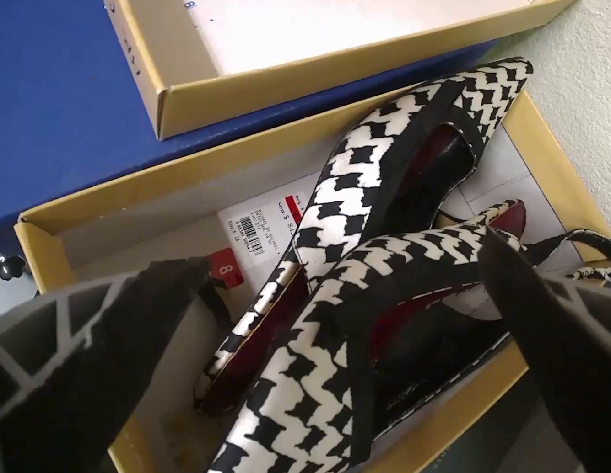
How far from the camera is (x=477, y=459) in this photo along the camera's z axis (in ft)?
0.729

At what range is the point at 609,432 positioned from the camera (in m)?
0.068

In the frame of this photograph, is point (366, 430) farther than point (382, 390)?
No

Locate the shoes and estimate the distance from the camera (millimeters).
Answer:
(307, 343), 166 millimeters

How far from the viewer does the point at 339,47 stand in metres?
0.205

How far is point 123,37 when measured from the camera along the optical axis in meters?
0.162

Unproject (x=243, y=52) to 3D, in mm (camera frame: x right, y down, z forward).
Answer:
(-29, -80, 189)

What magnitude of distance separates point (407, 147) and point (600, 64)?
18.9 cm

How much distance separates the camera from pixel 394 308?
0.675 ft

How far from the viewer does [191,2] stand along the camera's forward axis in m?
0.186

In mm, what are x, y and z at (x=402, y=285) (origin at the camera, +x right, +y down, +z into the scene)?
(41, 22, 192)

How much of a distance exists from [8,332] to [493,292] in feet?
0.333

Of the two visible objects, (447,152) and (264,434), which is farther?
(447,152)

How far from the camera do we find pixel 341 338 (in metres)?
0.169

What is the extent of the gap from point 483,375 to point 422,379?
3.0cm

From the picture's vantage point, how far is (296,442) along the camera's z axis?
0.158 m

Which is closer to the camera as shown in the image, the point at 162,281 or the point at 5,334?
the point at 5,334
